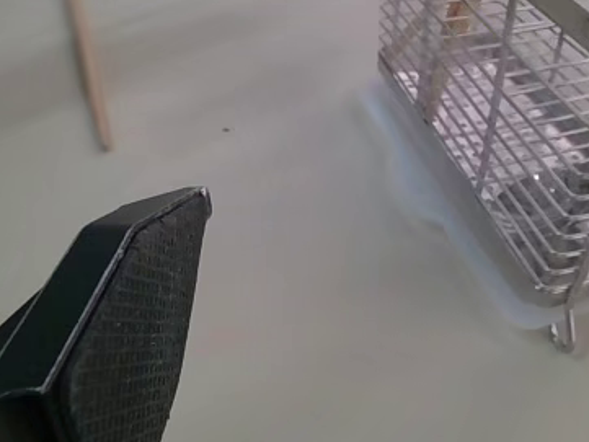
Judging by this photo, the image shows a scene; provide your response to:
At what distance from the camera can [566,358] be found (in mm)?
259

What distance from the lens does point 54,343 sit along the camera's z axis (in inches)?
2.50

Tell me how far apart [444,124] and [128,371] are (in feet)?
1.00

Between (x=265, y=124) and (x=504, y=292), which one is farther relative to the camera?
(x=265, y=124)

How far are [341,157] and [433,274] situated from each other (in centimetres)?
9.5

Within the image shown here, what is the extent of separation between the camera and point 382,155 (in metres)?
0.36

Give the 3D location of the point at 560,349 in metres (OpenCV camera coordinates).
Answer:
(0.110, 0.053, 0.262)

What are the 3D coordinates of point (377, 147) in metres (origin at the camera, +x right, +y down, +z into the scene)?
(0.048, -0.042, 0.363)

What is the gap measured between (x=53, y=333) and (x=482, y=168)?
0.906 ft

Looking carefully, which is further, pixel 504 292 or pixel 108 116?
pixel 108 116

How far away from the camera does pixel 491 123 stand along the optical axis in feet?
0.87

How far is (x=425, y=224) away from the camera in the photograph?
31.6 centimetres

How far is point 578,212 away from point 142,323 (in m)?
0.21

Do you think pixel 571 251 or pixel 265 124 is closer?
pixel 571 251

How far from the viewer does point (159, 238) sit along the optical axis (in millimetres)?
85

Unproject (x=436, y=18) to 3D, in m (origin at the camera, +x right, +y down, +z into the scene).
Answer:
(0.072, -0.102, 0.313)

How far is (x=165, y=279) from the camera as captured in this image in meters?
0.09

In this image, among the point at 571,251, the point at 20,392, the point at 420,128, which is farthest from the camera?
the point at 420,128

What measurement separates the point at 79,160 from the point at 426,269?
206 mm

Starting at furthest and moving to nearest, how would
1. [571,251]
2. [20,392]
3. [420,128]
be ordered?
[420,128] > [571,251] > [20,392]

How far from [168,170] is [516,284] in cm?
19.4

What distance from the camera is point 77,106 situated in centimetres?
40.6

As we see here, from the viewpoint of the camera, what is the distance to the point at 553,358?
0.853 feet
